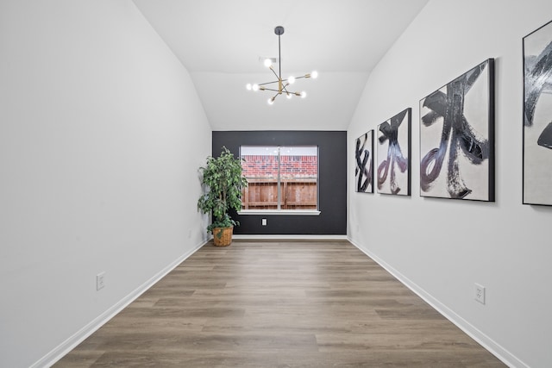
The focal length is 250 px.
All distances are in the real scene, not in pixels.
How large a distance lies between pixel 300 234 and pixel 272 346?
11.8 feet

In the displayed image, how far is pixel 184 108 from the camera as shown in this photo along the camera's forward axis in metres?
3.81

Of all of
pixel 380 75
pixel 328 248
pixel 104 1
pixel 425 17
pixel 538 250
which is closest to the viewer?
pixel 538 250

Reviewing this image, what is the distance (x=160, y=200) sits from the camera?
304 cm

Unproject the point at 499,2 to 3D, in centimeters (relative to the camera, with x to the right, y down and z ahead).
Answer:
(149, -121, 166)

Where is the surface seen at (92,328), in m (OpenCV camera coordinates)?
(-1.40, 1.11, 1.91)

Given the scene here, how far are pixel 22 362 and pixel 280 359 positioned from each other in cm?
147

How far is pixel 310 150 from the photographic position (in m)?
5.46

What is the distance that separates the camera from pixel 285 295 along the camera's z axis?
2525 mm

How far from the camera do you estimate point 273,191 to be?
561cm

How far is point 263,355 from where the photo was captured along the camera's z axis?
64.6 inches

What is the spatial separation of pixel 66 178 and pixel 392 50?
12.3ft

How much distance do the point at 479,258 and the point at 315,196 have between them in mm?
3746

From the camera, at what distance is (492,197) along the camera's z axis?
5.51 ft

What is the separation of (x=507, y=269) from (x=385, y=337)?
0.93 m

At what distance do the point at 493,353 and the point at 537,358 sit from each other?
0.30 m

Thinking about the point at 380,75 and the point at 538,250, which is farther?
the point at 380,75

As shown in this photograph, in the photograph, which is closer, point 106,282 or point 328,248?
point 106,282

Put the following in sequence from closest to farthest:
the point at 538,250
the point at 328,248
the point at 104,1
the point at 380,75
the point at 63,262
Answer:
1. the point at 538,250
2. the point at 63,262
3. the point at 104,1
4. the point at 380,75
5. the point at 328,248

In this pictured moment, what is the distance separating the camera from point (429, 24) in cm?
246

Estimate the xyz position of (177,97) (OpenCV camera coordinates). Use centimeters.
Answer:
(-141, -123, 356)

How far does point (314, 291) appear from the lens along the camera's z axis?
2615 mm

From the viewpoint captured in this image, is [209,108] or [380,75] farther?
[209,108]
